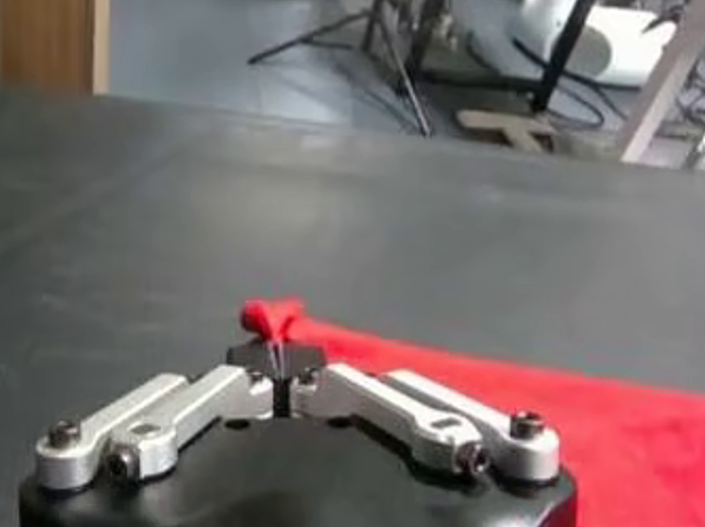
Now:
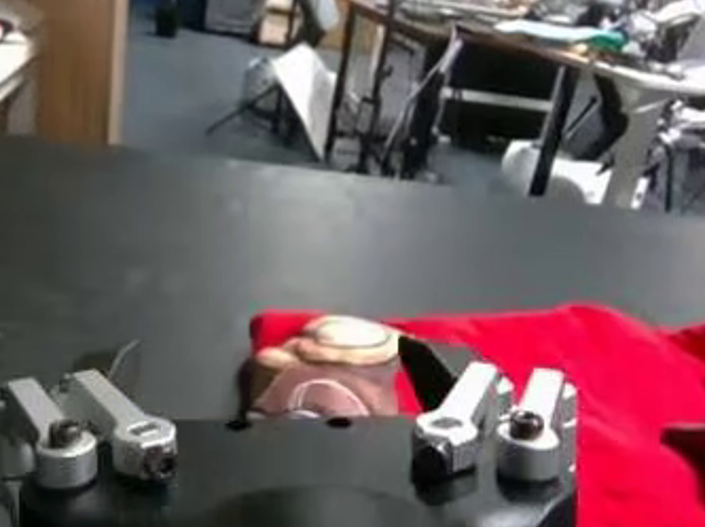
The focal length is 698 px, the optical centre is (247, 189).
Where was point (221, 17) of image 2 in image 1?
out of view
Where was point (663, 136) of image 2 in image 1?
out of view
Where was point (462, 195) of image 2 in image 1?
[628, 182]
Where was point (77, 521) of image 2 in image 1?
on the gripper
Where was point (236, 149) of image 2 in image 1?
out of view
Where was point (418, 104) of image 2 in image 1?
out of view
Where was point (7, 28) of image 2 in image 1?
out of view
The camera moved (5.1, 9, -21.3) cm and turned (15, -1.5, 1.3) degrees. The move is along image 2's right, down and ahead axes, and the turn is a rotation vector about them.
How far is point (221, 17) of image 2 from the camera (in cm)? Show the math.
Match in image 1: out of view, so can't triangulate
Depth by eye ≈ 640.1 cm
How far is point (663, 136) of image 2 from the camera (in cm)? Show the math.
Match in image 1: out of view, so can't triangulate
Depth by eye ≈ 187.6 cm
